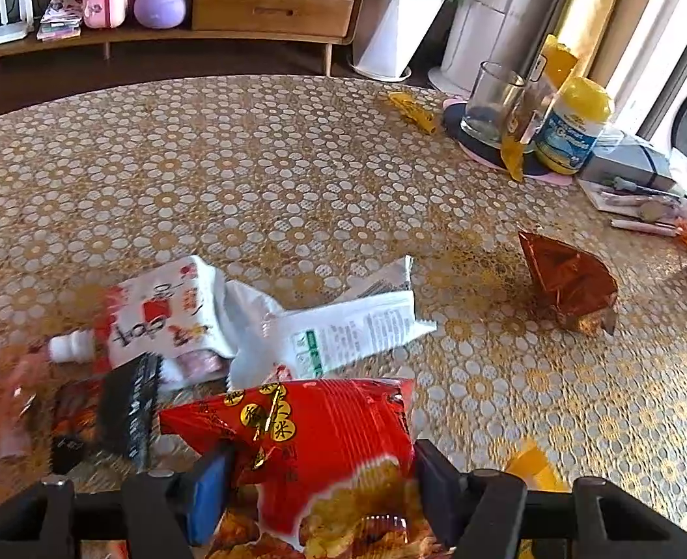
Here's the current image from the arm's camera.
range the copper foil bag at x=570, y=290 to the white wrapper at x=355, y=329	7 inches
depth excess of the copper foil bag at x=570, y=290 over the red chip bag at x=329, y=466	8 inches
viewer distance to the white wrapper at x=355, y=329	10 inches
point x=230, y=420 / the cap at x=71, y=347 distance	6 inches
point x=252, y=128 depth (from camera)	17 inches
the red chip bag at x=329, y=466 / point x=252, y=128 distance	15 inches
point x=191, y=164 distance to camera	15 inches
